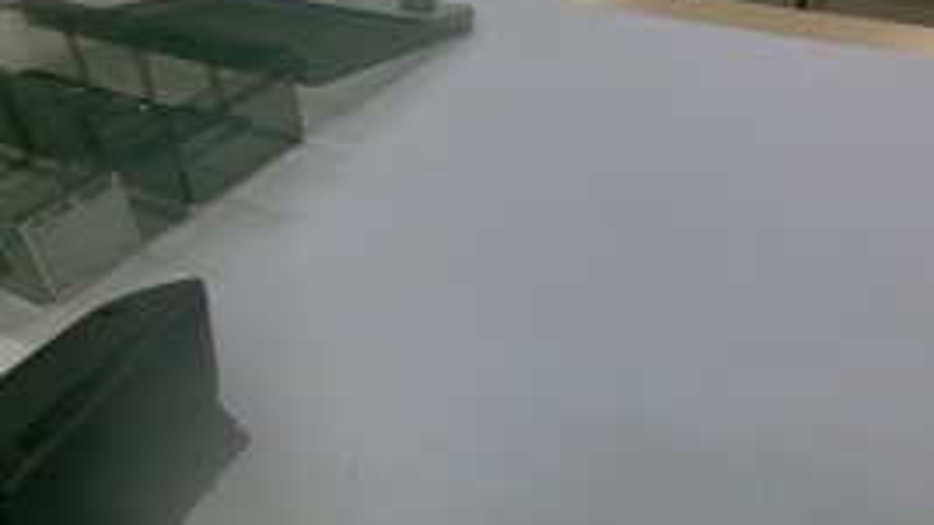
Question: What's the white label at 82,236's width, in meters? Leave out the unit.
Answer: 0.033

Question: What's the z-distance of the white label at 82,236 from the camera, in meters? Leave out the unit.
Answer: 0.240

